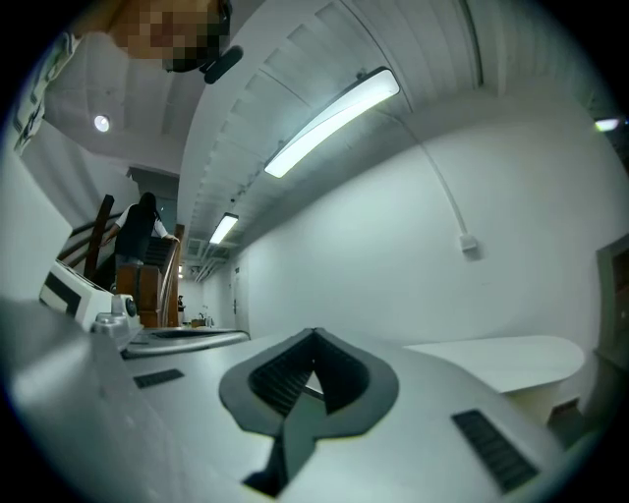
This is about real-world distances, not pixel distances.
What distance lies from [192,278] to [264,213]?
201.07 inches

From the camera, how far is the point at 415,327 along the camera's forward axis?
0.80 metres

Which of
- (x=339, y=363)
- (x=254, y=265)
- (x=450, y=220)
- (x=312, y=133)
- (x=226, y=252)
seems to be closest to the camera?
(x=339, y=363)

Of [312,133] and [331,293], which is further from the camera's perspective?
[331,293]

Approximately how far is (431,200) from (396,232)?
13.14 inches

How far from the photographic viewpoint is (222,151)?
1190mm

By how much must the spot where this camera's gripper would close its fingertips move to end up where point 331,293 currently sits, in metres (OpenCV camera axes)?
(0.142, 0.301, 1.194)

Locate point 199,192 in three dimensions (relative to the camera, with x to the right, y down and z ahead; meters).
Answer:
(-1.635, -0.862, 1.650)

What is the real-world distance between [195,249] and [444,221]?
15.632ft

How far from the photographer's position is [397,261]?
95.6 cm

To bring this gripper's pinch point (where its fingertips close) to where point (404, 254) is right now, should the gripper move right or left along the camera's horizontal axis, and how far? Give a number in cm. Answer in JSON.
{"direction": "right", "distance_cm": 60.9}

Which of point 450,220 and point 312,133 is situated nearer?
point 450,220

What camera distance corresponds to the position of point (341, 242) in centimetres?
129.9

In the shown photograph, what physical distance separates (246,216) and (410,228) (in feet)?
8.21

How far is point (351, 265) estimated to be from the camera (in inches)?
47.33

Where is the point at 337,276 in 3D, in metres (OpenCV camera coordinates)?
(0.184, 0.199, 1.283)

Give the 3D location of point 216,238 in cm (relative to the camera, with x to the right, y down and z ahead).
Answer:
(-179.4, -28.3, 235.6)

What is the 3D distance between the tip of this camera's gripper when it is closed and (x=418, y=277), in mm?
1001

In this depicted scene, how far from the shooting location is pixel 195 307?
482.7cm

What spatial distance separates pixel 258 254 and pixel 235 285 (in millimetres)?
1296

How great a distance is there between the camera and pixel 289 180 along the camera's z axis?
1772 millimetres

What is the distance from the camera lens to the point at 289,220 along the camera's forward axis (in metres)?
1.90

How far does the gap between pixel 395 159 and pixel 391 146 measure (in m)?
0.16

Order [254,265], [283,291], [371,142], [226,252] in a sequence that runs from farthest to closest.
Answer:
1. [226,252]
2. [254,265]
3. [283,291]
4. [371,142]

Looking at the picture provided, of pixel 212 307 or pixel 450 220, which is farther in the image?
pixel 212 307

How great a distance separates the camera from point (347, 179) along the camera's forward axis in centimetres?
134.6

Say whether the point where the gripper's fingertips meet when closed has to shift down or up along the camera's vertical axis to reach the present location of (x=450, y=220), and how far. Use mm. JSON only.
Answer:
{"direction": "up", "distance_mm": 266}
